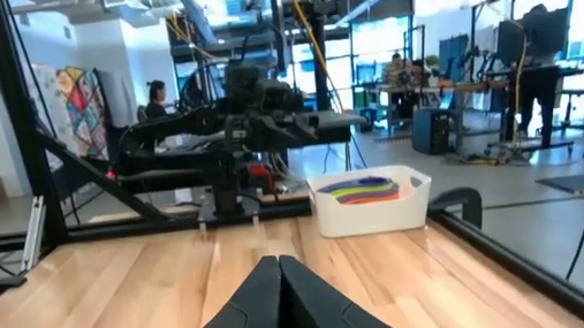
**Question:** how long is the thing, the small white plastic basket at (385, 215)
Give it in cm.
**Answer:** 19.3

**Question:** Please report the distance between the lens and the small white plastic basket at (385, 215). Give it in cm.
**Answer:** 62.5

